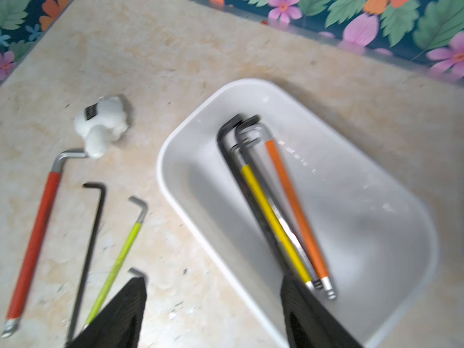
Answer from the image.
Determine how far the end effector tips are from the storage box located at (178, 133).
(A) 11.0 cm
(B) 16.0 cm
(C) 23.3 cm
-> B
